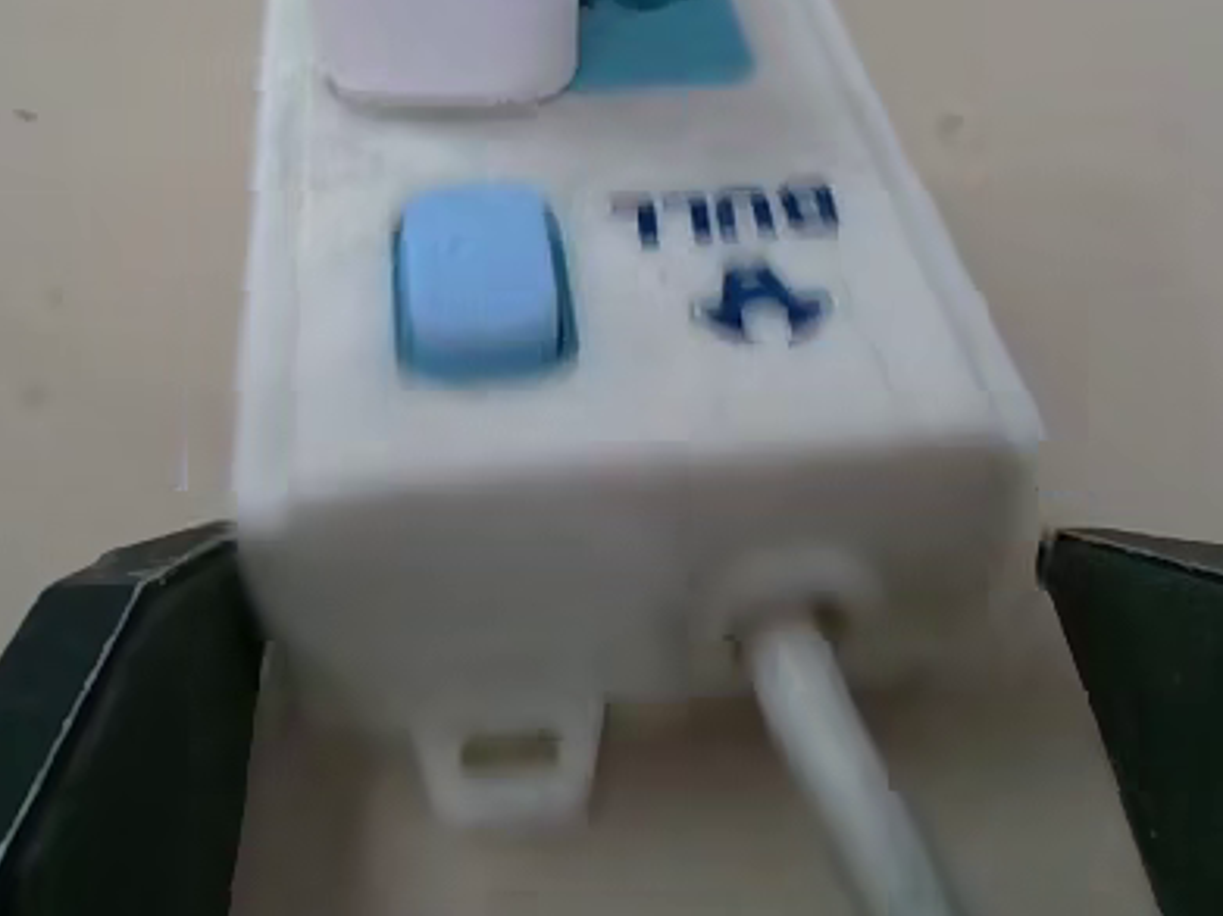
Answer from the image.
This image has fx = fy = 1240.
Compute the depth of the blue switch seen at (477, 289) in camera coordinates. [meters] 0.088 meters
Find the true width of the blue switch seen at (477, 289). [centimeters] 1.3 centimeters
